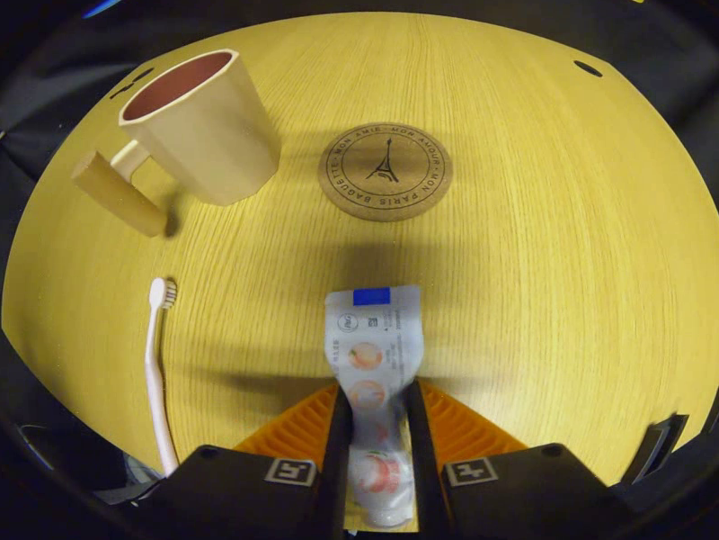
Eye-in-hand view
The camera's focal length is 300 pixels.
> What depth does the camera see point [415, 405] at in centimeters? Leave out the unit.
11.6
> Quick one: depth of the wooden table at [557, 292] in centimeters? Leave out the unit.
16.4
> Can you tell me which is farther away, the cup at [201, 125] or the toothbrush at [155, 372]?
toothbrush
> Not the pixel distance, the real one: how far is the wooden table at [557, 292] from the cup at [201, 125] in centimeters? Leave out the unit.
25.1
